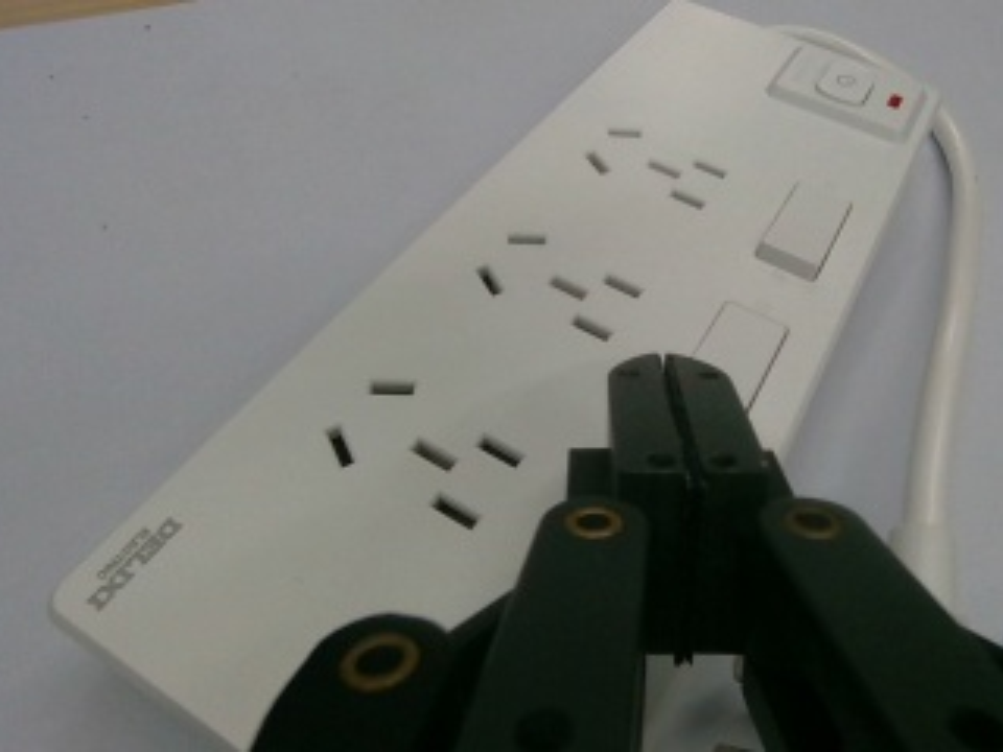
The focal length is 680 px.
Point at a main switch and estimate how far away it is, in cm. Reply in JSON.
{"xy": [832, 83], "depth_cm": 18.1}
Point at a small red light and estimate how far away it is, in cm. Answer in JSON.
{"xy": [894, 101], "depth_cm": 18.0}
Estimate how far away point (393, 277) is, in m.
0.136
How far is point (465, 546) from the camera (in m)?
0.106
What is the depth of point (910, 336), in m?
0.168
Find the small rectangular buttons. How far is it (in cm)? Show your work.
Pixel: (741, 346)
Opposite edges: (711, 330), (769, 368)
Apparent span = √((769 − 711)² + (368 − 330)²) = 69 px
Actual span ≈ 1.3 cm
Depth = focal length × actual span ÷ apparent span = 680 × 1.3 ÷ 69 = 12.8 cm
